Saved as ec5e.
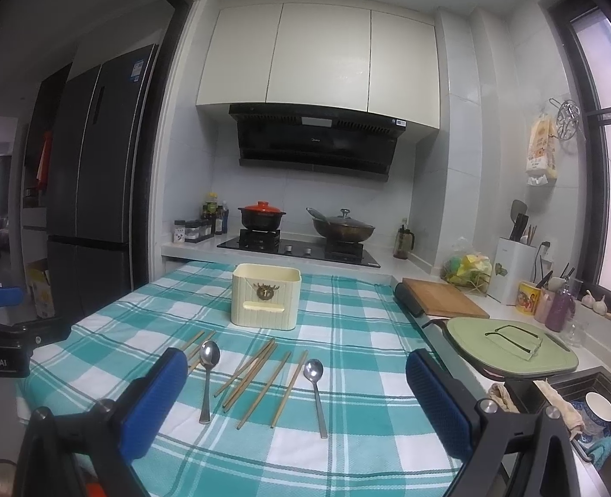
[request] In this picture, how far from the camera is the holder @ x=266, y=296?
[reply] Approx. 58.7 centimeters.
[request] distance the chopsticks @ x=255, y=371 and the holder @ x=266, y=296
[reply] Approx. 18.9 centimeters.
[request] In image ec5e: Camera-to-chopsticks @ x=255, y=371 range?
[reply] Approx. 43.5 centimeters.
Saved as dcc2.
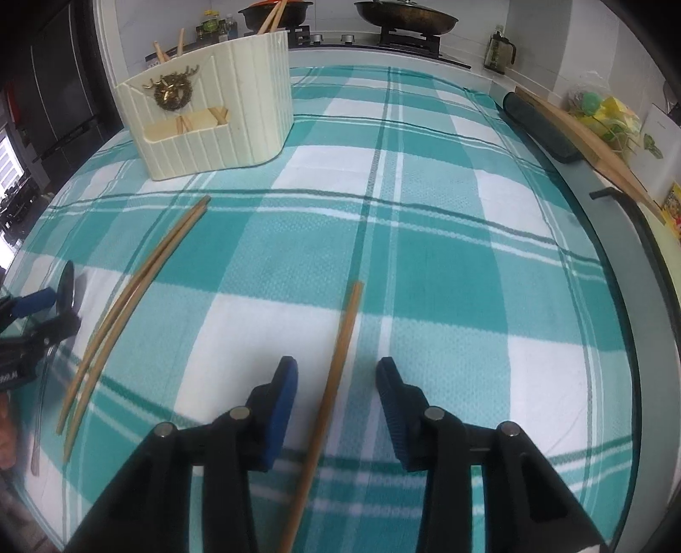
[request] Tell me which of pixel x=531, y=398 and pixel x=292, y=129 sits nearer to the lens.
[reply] Pixel x=531, y=398.
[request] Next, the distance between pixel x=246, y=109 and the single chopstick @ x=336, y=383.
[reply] Approx. 20.8 centimeters.
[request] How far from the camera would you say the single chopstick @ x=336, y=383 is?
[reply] Approx. 12.1 centimeters.
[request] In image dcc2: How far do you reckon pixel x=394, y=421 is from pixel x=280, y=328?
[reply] Approx. 7.6 centimeters.
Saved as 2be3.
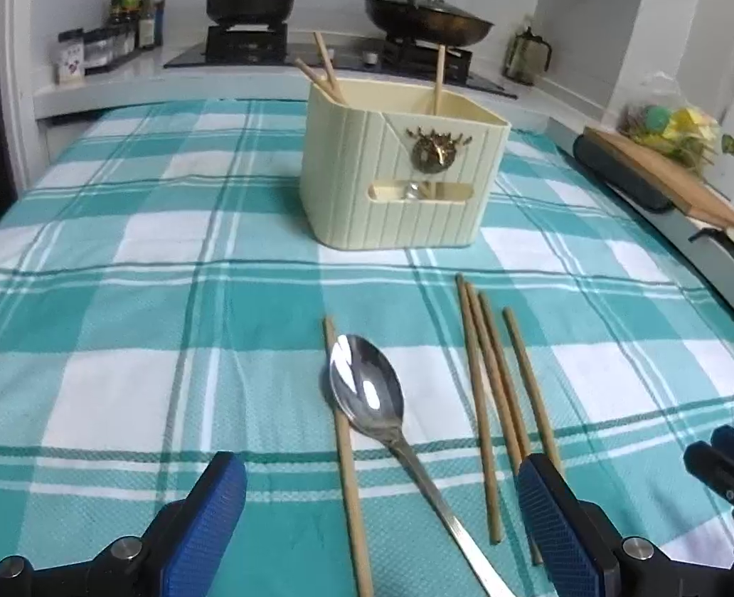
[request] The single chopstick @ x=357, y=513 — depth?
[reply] Approx. 19.0 centimeters.
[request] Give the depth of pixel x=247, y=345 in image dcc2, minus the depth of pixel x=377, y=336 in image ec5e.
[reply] -49.6 centimeters.
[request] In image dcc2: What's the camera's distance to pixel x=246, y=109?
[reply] Approx. 16.3 centimeters.
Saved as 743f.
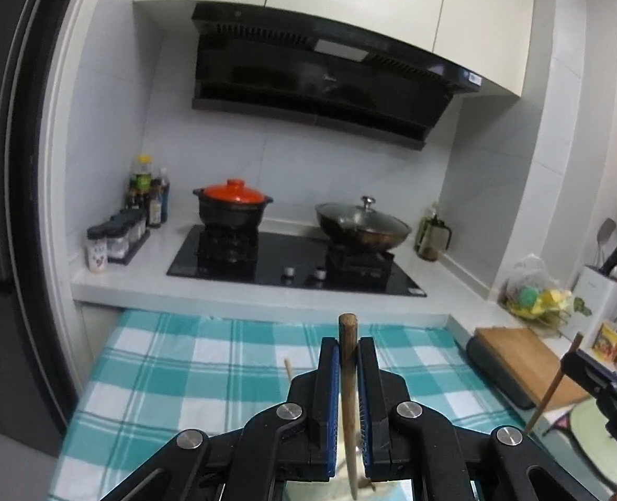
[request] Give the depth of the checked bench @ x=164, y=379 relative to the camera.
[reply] Approx. 52.1 centimeters.
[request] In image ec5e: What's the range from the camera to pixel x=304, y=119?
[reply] Approx. 124.8 centimeters.
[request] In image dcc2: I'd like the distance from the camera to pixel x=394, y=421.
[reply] Approx. 8.5 centimeters.
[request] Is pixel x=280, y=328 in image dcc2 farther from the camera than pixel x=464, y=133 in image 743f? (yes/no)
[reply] No.
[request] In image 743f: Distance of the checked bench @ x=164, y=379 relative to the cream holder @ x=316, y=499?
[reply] Approx. 35.6 centimeters.
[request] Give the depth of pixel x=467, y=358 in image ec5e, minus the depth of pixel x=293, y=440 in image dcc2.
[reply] 30.3 centimeters.
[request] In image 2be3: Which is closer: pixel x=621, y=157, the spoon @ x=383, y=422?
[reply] The spoon @ x=383, y=422.
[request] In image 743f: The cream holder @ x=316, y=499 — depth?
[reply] Approx. 29.9 centimeters.
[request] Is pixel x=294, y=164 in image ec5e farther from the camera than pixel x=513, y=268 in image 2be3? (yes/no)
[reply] Yes.
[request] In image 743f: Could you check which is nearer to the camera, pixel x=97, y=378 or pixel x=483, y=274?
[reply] Pixel x=97, y=378.
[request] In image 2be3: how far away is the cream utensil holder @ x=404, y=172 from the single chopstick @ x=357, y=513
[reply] Approx. 25.3 centimeters.
